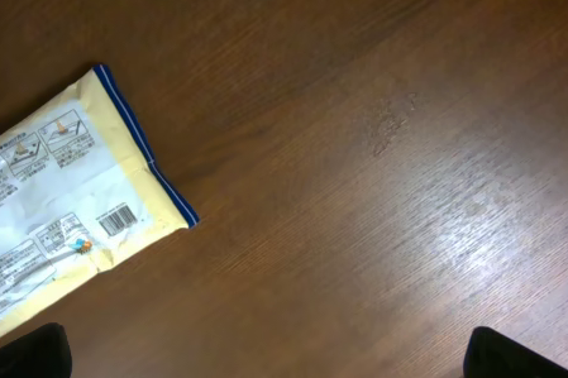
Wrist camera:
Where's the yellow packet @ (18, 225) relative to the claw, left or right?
I'm going with left.

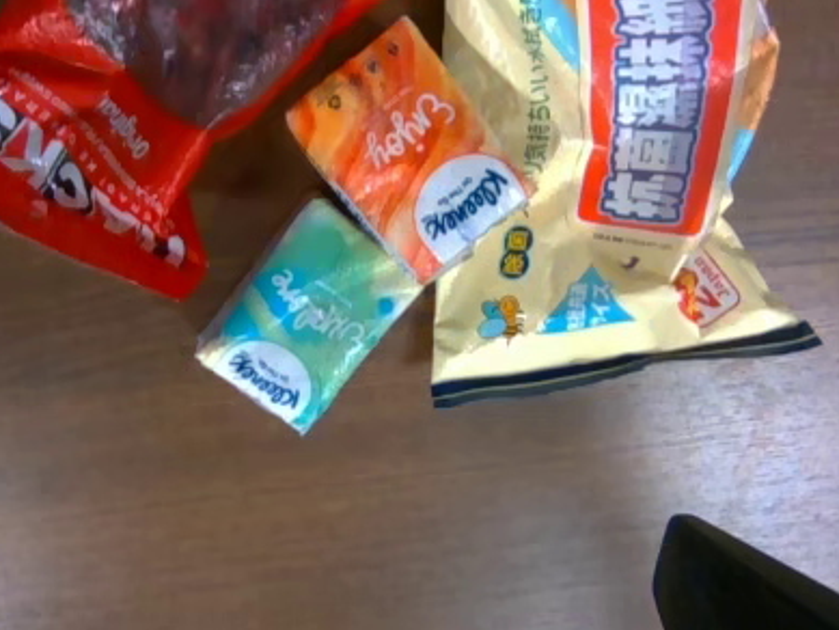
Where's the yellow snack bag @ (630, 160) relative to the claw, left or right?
I'm going with right.

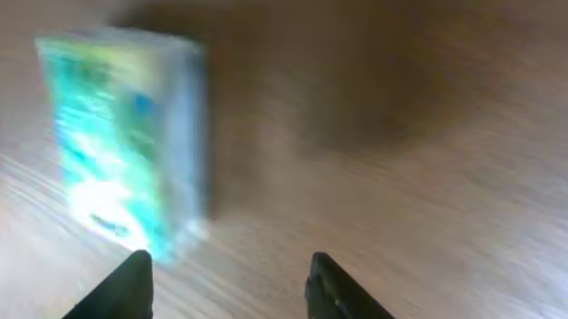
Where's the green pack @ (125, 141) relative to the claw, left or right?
I'm going with left.

